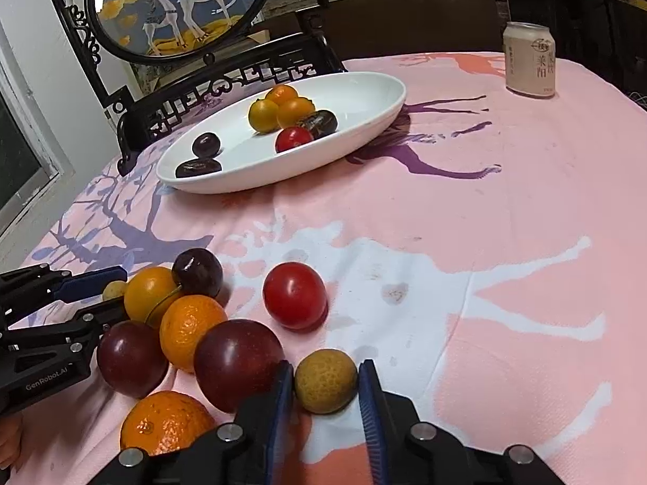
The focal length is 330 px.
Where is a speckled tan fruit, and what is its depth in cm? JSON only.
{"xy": [327, 381], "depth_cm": 11.5}
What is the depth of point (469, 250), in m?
0.159
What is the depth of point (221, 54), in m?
1.012
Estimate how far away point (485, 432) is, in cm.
10.2
